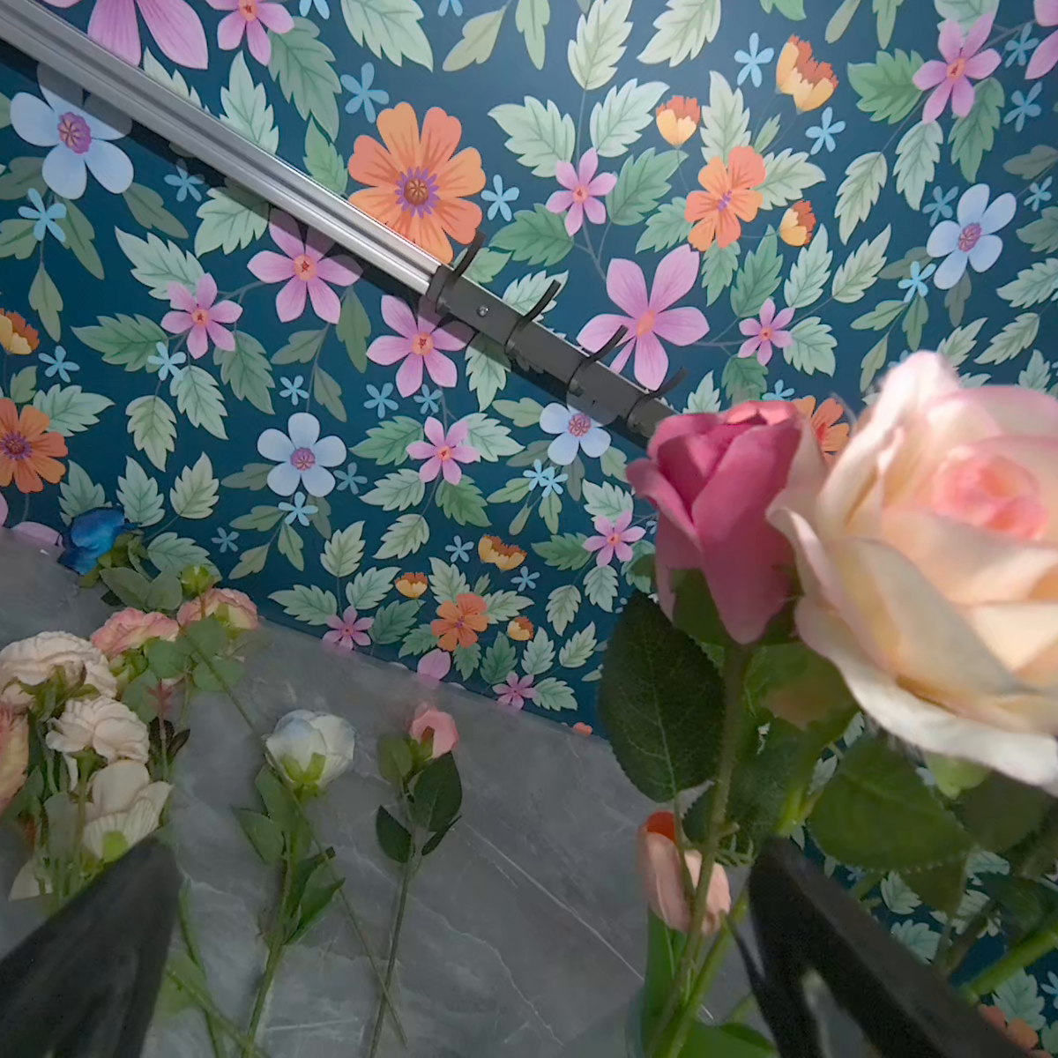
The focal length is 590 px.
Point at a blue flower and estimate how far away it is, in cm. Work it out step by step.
Pixel: (93, 535)
Opposite edges: (67, 567), (113, 508)
Apparent size = sqrt((113 - 67)**2 + (567 - 508)**2) = 75 px
Actual size ~ 6.6 cm
Distance = focal length * actual size / apparent size = 590 * 6.6 / 75 = 51.9 cm
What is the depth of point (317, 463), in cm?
62.1
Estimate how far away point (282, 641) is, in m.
0.653
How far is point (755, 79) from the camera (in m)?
0.509
